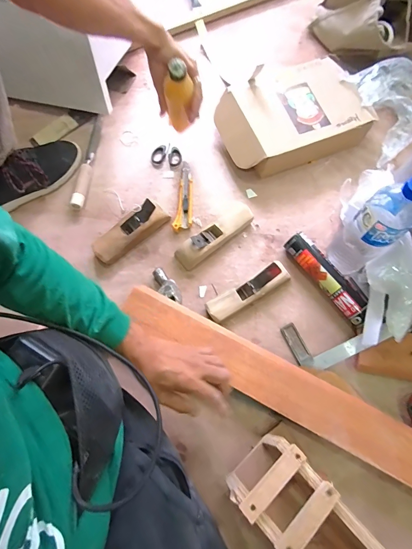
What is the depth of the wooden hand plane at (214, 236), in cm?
66.2
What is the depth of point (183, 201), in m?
0.69
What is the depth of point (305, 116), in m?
0.67
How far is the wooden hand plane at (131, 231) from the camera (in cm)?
65.8
